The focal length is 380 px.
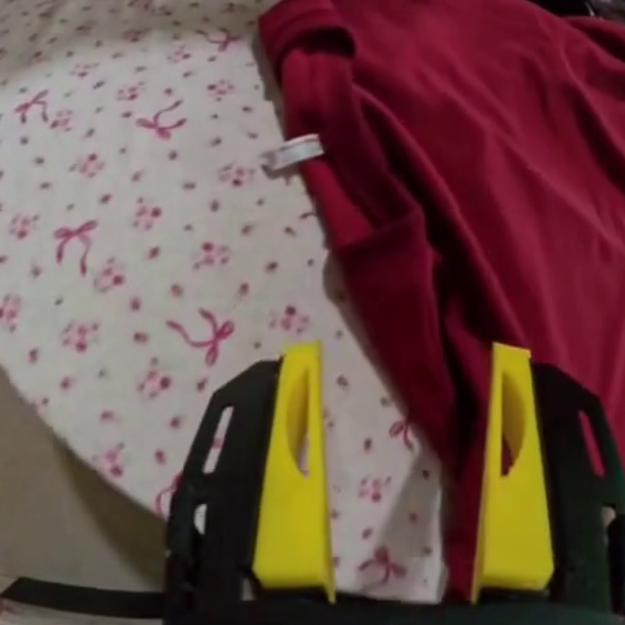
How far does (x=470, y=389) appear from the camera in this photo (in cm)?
17.9

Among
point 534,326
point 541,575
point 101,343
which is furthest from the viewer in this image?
point 534,326

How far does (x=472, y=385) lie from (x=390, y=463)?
0.06 m

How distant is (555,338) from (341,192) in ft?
0.52

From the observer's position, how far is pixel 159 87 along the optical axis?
200 mm

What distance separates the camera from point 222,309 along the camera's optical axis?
0.18 metres

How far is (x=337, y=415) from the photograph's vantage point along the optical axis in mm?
176

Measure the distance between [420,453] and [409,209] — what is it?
122 mm

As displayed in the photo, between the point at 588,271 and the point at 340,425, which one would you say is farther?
the point at 588,271

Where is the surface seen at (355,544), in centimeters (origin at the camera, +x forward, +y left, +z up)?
(16.1, -1.6, -11.0)

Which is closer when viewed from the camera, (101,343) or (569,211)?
(101,343)

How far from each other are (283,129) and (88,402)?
0.561 ft

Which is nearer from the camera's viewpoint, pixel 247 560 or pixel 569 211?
pixel 247 560

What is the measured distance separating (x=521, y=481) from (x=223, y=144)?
20.5cm

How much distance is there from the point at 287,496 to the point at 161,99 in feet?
0.72

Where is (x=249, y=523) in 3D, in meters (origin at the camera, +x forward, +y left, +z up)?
(0.070, 0.014, -0.041)

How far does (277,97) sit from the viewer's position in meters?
0.21

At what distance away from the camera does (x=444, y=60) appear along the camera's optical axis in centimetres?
25.0

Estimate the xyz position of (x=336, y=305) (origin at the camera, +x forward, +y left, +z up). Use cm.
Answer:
(19.0, -1.2, 0.4)

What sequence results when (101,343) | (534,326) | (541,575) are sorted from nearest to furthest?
1. (541,575)
2. (101,343)
3. (534,326)

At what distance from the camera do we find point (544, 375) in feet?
0.29

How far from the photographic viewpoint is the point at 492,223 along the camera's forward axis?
0.717ft

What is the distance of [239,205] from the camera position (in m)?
0.19
